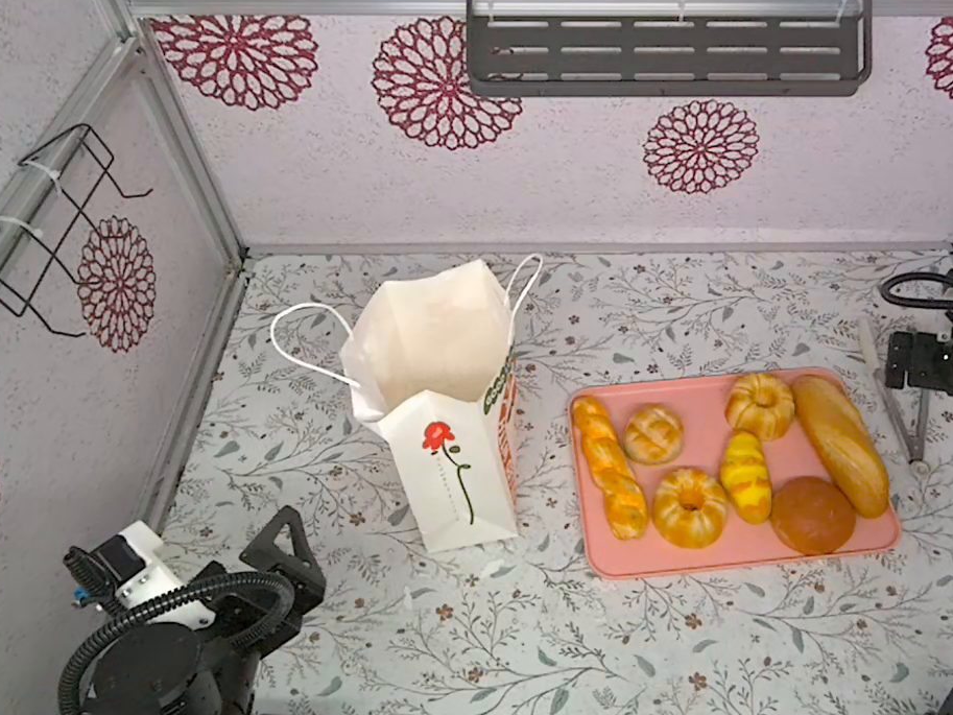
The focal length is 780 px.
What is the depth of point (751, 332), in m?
1.14
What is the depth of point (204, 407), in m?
1.06
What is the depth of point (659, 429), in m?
0.98
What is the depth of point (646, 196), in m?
1.22
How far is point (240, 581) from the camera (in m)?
0.55
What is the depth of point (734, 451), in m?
0.98
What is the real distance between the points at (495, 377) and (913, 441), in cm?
58.6
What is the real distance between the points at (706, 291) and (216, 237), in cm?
77.4
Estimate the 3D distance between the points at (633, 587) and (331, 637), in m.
0.34
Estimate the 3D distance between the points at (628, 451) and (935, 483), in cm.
39.2
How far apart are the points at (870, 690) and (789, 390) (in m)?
0.36
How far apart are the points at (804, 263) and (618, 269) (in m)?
0.30
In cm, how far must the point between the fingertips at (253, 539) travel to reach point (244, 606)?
11.0
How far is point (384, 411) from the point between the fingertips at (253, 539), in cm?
15.8
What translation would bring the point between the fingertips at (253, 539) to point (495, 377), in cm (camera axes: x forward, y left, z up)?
9.9, -19.5, 13.0
